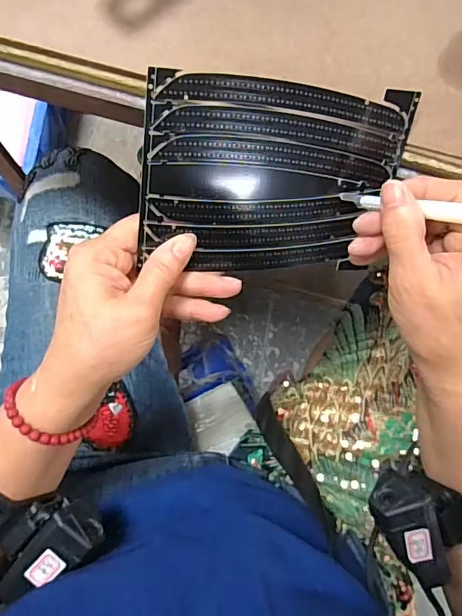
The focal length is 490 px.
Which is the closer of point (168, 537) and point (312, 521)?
point (168, 537)

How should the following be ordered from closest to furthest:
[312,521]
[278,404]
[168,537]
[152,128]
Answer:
1. [152,128]
2. [168,537]
3. [312,521]
4. [278,404]

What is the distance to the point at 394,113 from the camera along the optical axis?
0.279 meters

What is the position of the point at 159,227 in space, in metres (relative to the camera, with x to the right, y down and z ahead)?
(-0.042, -0.049, 0.282)

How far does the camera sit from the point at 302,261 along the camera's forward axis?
32.1 centimetres

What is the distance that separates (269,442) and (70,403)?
26.6 centimetres

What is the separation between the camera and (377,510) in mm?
320

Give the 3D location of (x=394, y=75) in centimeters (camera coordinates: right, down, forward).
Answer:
(10.3, -14.6, 29.4)

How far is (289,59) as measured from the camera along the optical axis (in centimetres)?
28.4

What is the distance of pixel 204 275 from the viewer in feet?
0.991

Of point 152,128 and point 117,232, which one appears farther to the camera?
point 117,232

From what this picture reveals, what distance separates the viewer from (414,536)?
32.0 centimetres

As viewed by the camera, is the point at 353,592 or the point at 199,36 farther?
the point at 353,592

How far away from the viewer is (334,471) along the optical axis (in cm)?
48.2

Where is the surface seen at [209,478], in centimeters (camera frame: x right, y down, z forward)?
(-1.8, 12.8, 39.7)

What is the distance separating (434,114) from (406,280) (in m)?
0.114

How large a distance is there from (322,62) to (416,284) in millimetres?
147

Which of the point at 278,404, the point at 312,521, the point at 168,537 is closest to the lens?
the point at 168,537

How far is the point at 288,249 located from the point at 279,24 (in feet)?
0.469

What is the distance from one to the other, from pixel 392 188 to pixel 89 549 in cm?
26.9

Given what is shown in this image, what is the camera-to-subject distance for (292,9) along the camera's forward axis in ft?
0.950

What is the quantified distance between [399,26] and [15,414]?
335mm

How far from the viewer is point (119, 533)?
1.072 ft
